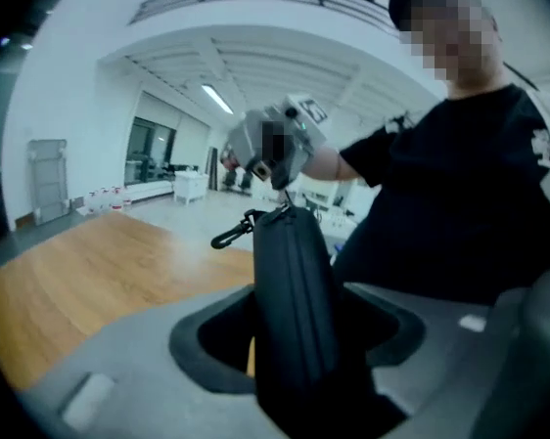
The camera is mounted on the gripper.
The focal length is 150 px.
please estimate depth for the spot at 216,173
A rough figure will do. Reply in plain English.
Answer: About 540 cm from the camera.
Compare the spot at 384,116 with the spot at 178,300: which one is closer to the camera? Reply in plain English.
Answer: The spot at 178,300 sits closer.
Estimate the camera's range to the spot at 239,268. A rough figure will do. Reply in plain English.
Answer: I'd say 52 cm.
